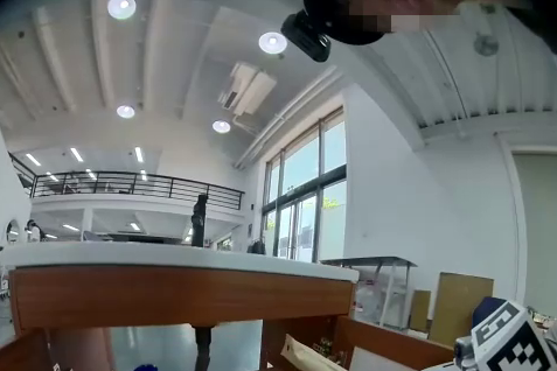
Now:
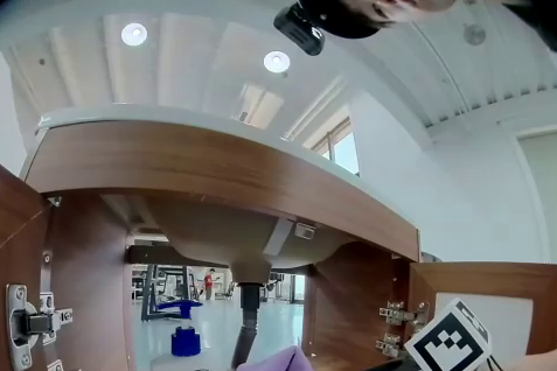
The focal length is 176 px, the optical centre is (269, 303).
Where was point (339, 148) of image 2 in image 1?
[329, 135]
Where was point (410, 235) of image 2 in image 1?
[345, 292]
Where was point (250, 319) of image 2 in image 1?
[203, 351]
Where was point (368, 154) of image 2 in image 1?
[358, 149]
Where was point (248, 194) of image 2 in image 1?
[170, 318]
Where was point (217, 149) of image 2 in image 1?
[143, 286]
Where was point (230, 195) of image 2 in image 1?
[158, 322]
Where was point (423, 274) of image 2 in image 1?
[345, 329]
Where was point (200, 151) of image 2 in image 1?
[131, 291]
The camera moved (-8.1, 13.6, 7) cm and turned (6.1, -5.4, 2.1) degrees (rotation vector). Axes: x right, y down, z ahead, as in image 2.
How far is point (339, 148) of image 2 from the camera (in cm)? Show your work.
Same point in image 1: (329, 135)
Lens distortion: too large to triangulate
Estimated depth ≈ 312.1 cm
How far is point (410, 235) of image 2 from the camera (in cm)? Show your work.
Same point in image 1: (345, 292)
Lens distortion: too large to triangulate
Estimated depth ≈ 26.8 cm
